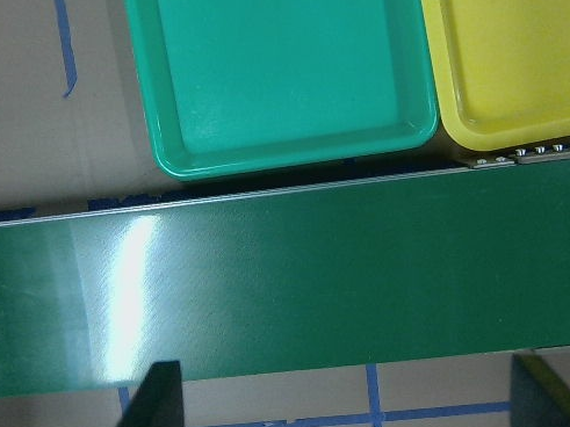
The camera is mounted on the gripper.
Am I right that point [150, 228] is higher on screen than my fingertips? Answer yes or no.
Yes.
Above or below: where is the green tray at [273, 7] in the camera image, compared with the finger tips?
Above.
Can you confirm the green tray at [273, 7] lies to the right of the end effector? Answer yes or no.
no
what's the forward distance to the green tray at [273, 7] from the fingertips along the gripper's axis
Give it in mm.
Approximately 335 mm.
